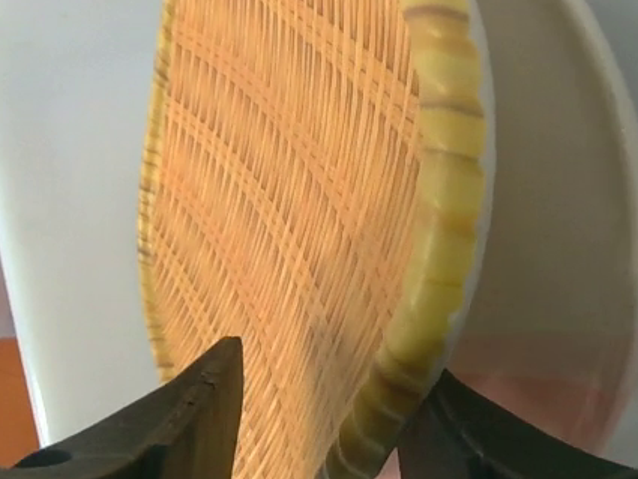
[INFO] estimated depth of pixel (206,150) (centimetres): 19.8
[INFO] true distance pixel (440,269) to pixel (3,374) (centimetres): 73.0
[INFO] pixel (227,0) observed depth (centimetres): 17.8
